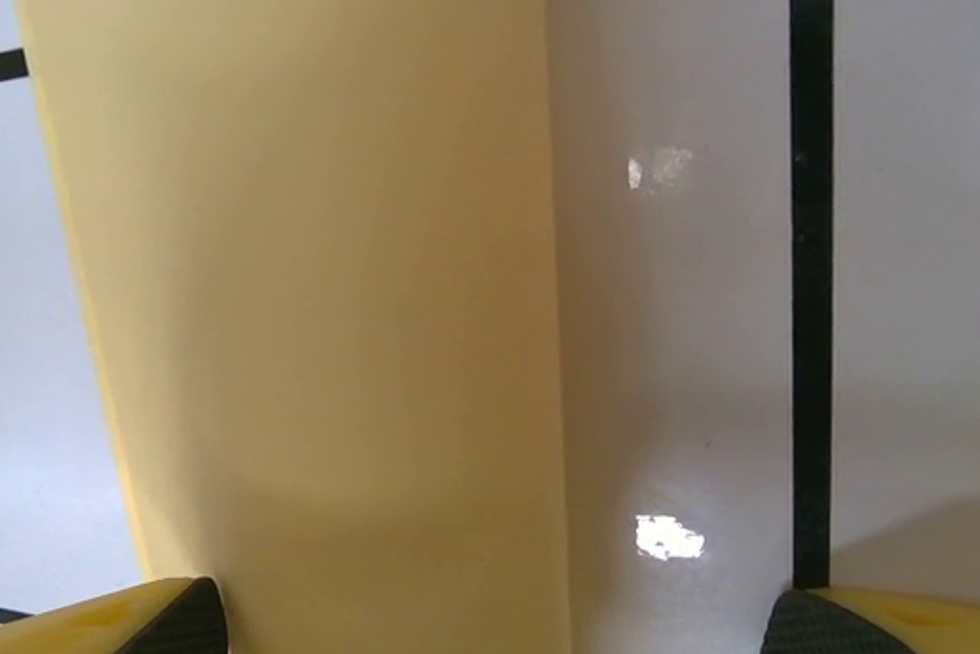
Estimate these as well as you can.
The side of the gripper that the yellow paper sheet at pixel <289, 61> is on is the left.
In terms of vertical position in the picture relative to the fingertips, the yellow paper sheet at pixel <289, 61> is further up.
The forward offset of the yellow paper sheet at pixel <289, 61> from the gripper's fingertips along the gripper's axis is 1.6 centimeters.
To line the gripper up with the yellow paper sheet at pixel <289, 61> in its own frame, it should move 2.4 centimeters to the left and 6.3 centimeters up.
